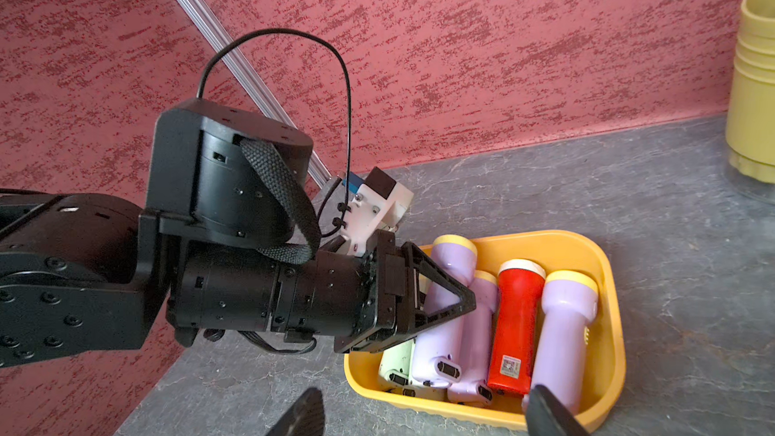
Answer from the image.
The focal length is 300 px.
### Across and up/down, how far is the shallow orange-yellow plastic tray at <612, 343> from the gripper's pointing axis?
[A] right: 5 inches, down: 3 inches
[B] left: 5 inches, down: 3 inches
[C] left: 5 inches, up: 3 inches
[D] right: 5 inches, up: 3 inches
[A] right: 5 inches, down: 3 inches

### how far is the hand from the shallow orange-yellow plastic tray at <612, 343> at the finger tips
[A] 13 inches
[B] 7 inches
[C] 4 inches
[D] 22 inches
[B] 7 inches

